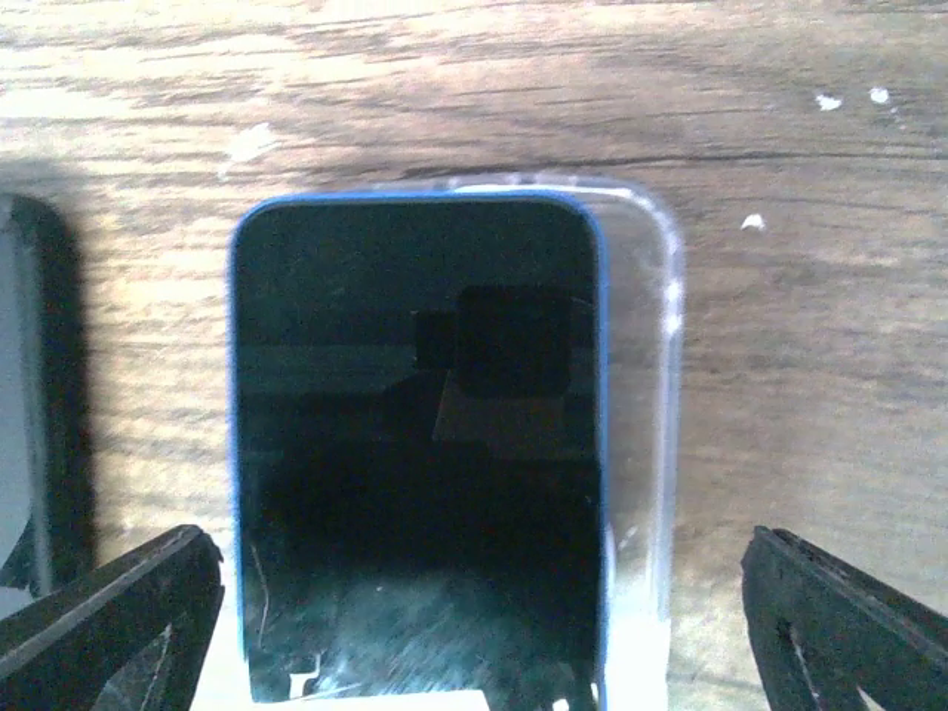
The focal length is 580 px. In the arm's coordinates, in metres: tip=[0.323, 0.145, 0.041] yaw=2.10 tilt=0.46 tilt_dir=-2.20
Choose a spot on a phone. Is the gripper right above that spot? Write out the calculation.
Phone: pixel (45, 443)
Spot straight below the gripper: (494, 537)
Offset right in the picture ≈ -0.105 m
Offset up in the picture ≈ 0.013 m
Picture right, in the arm's axes = (cos(yaw), sin(yaw)) = (cos(2.10), sin(2.10)) = (-0.505, 0.863)
Picture up, in the arm's axes = (-sin(yaw), cos(yaw)) = (-0.863, -0.505)
Move = offset right × picture right + offset up × picture up = -0.105 × (-0.505, 0.863) + 0.013 × (-0.863, -0.505) = (0.042, -0.097) m
Target = tip + move = (0.323, 0.145) + (0.042, -0.097) = (0.365, 0.048) m
Distance to move = √(0.042² + (-0.097)²) = 0.106 m
Lined up (within 0.02 m)? 0.106 ≥ 0.02, so no
